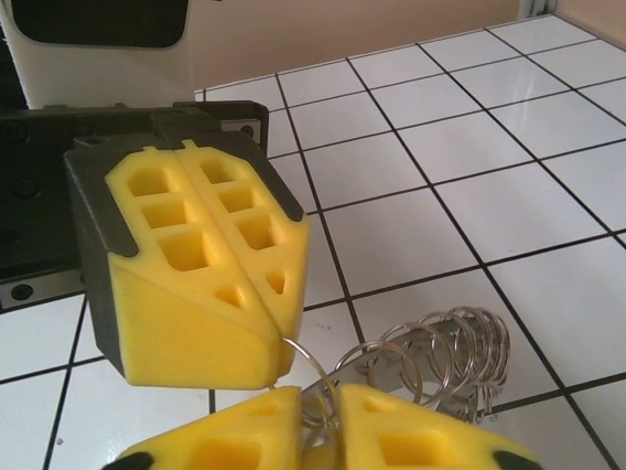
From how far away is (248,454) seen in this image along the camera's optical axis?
6.9 centimetres

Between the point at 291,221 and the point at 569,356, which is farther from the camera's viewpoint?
the point at 569,356

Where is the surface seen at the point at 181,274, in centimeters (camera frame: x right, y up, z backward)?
(-2.7, -0.8, -8.9)

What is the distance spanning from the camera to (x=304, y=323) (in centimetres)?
29.8

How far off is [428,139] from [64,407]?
381 mm

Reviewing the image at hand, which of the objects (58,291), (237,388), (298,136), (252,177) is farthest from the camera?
(298,136)

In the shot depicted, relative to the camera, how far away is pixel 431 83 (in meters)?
0.52

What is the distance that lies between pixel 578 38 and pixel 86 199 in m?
0.65

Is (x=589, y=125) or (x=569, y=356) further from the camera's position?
(x=589, y=125)

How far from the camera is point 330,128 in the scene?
0.48 m

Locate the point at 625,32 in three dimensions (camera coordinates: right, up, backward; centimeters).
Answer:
(39.5, 25.5, -55.3)

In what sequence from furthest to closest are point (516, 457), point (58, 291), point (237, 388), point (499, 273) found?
point (499, 273) > point (58, 291) > point (237, 388) > point (516, 457)

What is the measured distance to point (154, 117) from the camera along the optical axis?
0.421 feet

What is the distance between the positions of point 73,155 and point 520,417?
245 millimetres

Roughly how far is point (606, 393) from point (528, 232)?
13.0 centimetres

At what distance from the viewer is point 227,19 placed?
61.4 centimetres

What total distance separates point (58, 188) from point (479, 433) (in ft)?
0.40

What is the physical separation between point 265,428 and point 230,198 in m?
0.06

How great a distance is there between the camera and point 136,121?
12.9 centimetres

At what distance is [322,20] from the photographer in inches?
25.07

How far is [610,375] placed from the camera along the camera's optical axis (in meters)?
0.24

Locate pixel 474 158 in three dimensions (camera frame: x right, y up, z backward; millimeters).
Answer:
(150, 71, -405)

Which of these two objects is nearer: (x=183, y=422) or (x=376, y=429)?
(x=376, y=429)
